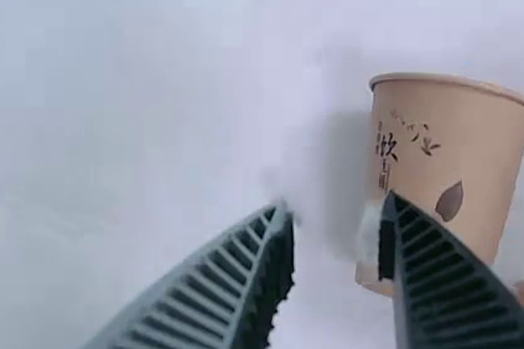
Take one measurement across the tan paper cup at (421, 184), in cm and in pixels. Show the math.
Real size ≈ 5.6 cm
Edges: (367, 180), (512, 192)
Size in the image = sqrt((512 - 367)^2 + (192 - 180)^2) = 145 px
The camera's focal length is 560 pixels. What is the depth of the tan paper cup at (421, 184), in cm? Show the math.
Distance = focal length * real size / size in the image = 560 * 5.6 / 145 = 21.6 cm
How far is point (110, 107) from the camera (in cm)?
29.7
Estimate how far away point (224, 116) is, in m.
0.29
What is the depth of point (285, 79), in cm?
29.2
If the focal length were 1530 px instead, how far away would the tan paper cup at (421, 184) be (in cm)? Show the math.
Distance = focal length * real size / size in the image = 1530 * 5.6 / 145 = 59.1 cm
